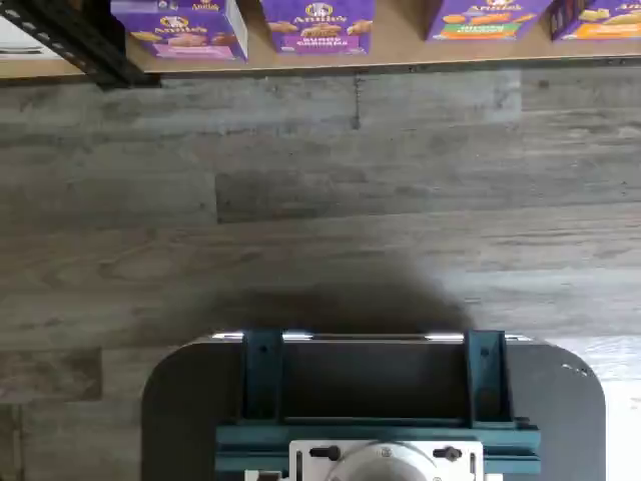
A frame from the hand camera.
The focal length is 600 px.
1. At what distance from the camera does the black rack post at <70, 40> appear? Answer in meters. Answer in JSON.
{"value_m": 0.78}
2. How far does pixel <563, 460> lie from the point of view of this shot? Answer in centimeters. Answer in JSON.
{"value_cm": 65}
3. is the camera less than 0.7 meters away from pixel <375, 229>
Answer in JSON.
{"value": false}
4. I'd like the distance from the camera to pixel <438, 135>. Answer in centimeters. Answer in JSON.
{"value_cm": 99}
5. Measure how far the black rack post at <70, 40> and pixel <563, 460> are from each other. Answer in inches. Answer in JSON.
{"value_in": 30}
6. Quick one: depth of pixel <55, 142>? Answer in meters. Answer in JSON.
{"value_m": 1.01}
